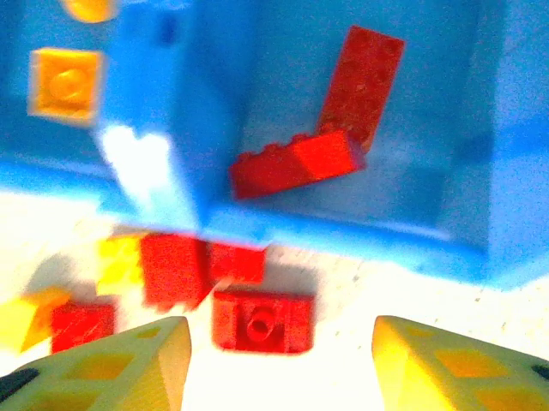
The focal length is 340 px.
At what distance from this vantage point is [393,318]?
8.5 centimetres

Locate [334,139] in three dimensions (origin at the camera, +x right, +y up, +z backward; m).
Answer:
(0.027, 0.031, -0.152)

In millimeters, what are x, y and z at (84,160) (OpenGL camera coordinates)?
(-120, 30, -209)

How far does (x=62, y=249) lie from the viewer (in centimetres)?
21.6

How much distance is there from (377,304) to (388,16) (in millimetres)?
174

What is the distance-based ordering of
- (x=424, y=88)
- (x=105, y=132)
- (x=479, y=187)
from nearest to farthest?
1. (x=105, y=132)
2. (x=479, y=187)
3. (x=424, y=88)

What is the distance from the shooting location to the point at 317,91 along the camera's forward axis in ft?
0.658

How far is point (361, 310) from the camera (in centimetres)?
20.7

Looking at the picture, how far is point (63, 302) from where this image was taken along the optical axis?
8.26 inches

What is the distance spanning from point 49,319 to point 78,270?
3.3 centimetres

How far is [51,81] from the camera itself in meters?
0.167

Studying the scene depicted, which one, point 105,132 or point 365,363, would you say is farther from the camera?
point 365,363

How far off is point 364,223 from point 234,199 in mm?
81

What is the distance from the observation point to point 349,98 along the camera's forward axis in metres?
0.182

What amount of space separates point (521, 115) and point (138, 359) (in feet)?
0.578

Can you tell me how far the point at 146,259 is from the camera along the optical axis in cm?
18.4

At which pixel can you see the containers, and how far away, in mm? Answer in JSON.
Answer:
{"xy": [360, 235], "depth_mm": 152}

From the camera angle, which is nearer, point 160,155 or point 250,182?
point 160,155
